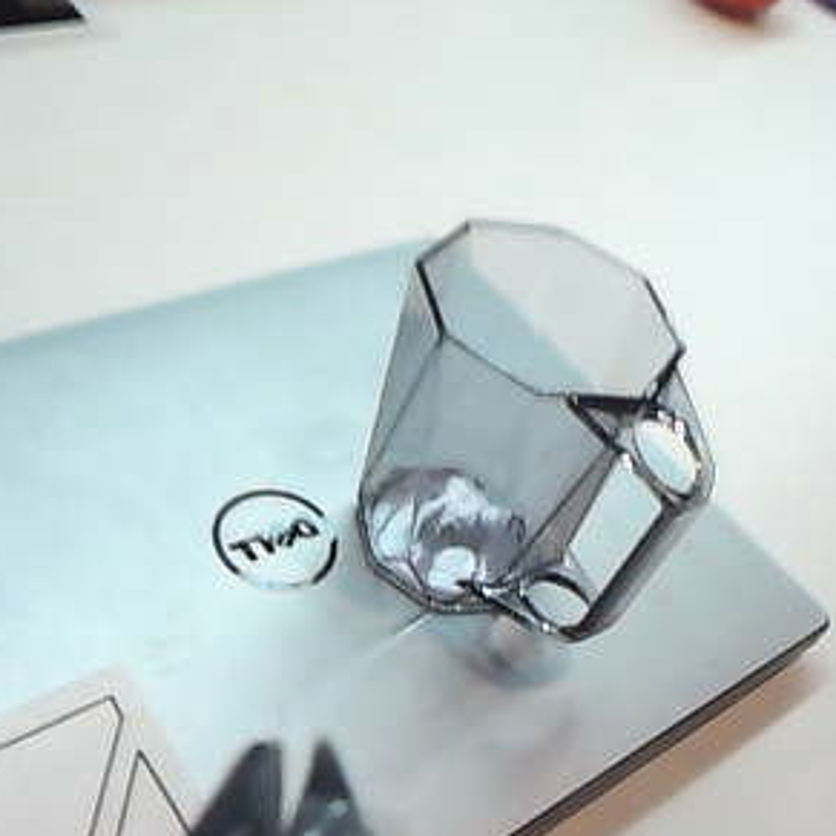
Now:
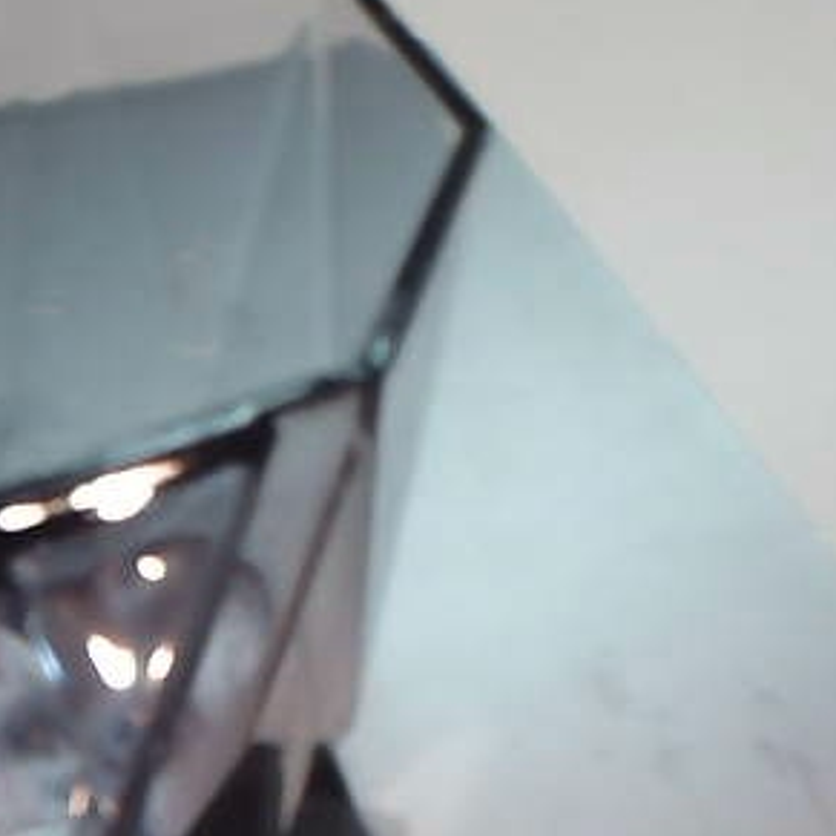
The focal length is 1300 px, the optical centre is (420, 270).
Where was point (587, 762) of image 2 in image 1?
[609, 550]
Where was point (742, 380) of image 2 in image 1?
hidden
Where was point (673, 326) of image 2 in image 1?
hidden
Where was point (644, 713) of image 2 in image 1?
[625, 533]
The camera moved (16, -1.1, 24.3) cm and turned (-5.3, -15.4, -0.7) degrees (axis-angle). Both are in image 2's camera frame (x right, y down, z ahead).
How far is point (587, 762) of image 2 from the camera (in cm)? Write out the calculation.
Same point in image 1: (609, 550)
Lens distortion: small
Without the rotation = (609, 550) rotated by (5.3, 15.4, 0.7) degrees = (981, 447)
Disparity in x = 981 − 587 = 394 px
Pixels from centre = 981 − 420 = 561 px
Depth = (focal length × move right − pixels from centre × move ahead) / disparity = (1300 × 16 − 561 × 24.3) / 394 = (20800 − 13632.3) / 394 = 7167.7 / 394 = 18.2 cm
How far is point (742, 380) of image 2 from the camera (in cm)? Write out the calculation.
Same point in image 1: hidden, so can't triangulate
Depth by eye ≈ 26.6 cm
